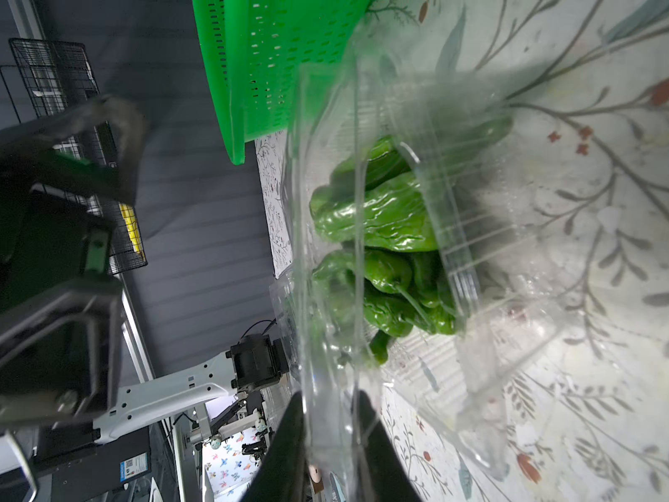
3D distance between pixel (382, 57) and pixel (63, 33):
70.4 centimeters
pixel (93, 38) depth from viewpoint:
54.6 centimeters
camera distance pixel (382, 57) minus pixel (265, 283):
-62.5 centimeters
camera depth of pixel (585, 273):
10.7 centimeters
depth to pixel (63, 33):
52.8 centimeters
